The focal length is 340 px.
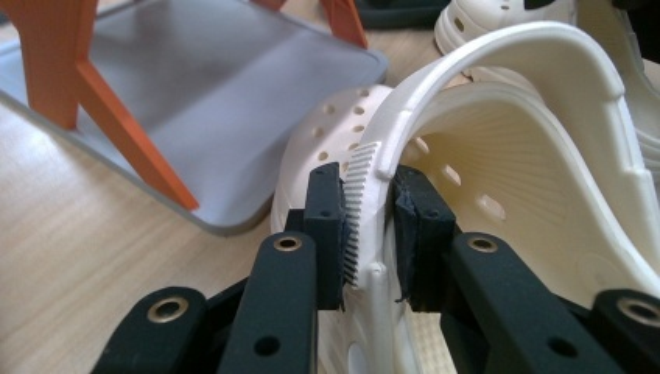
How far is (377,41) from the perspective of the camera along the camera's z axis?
37.4cm

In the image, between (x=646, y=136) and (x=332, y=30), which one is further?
(x=332, y=30)

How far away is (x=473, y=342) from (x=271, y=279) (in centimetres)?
4.2

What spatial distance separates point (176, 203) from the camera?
0.659ft

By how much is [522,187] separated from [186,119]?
0.737 ft

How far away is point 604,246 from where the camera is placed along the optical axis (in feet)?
0.421

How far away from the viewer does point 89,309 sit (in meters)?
0.171

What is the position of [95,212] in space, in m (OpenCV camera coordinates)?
(-0.142, 0.015, 0.203)

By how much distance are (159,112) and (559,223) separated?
0.261 meters

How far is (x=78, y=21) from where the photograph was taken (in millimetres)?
130

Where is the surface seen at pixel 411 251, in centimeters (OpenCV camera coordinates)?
(2.0, 1.5, 8.1)

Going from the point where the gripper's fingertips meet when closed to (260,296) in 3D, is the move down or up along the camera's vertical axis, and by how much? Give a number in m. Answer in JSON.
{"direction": "down", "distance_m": 0.017}

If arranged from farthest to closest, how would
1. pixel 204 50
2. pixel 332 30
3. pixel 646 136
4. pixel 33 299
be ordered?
1. pixel 332 30
2. pixel 204 50
3. pixel 646 136
4. pixel 33 299

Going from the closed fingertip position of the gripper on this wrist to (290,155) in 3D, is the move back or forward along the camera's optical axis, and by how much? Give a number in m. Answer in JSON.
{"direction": "forward", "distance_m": 0.074}

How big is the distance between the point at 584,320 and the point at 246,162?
206mm

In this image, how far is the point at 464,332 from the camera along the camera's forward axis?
7.0cm

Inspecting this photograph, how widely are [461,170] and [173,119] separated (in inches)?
7.98

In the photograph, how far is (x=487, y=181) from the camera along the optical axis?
6.96 inches

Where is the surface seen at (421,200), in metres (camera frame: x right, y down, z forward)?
(0.023, 0.003, 0.086)

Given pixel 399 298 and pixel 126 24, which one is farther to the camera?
pixel 126 24

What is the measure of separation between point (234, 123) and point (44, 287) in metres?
0.149

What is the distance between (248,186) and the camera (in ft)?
0.731

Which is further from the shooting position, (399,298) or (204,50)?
(204,50)

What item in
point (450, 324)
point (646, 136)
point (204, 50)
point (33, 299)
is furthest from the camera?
point (204, 50)

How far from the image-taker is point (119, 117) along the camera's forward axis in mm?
168

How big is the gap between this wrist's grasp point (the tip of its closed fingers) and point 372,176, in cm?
2.0

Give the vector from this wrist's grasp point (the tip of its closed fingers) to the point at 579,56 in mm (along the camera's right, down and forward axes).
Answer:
(74, -46, 1)
